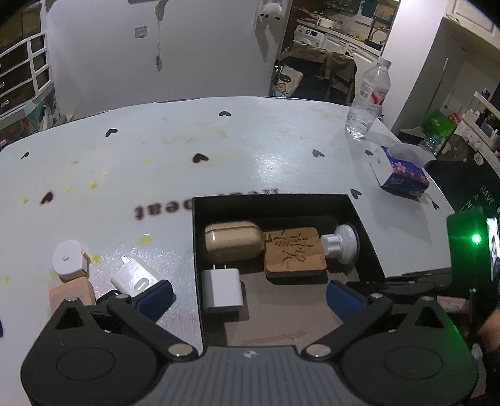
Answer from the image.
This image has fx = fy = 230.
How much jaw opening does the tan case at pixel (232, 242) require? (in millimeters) Approximately 44 mm
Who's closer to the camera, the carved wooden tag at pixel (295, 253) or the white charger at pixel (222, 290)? The white charger
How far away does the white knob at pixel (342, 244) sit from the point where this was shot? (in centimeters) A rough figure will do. Approximately 27 cm
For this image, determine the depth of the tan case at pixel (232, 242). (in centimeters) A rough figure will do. Approximately 25 cm
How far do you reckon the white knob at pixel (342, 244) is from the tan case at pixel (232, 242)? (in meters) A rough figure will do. Approximately 0.13 m
